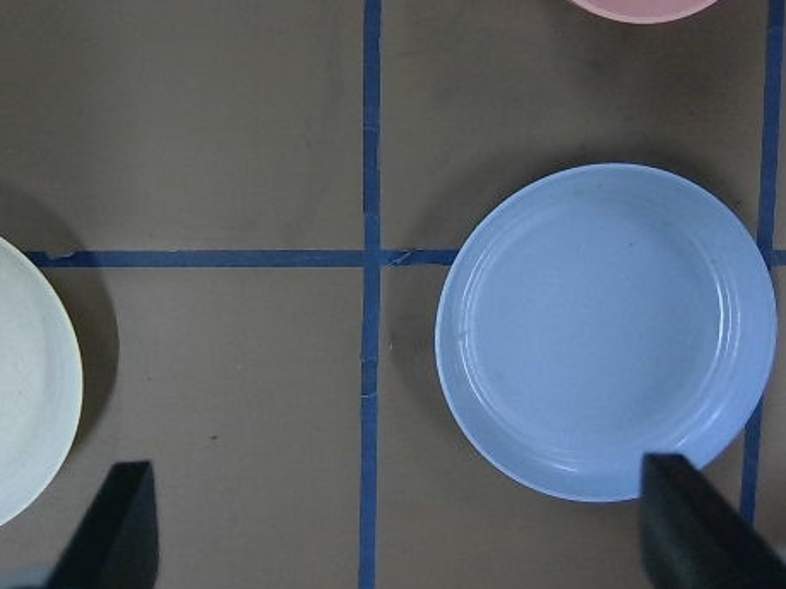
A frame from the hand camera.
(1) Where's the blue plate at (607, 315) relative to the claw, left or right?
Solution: right
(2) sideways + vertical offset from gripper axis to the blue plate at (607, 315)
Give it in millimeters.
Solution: right by 149 and down by 50
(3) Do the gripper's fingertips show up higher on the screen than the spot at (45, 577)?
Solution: yes
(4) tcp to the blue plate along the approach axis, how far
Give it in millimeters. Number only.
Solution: 313
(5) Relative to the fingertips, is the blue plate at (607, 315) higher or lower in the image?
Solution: higher
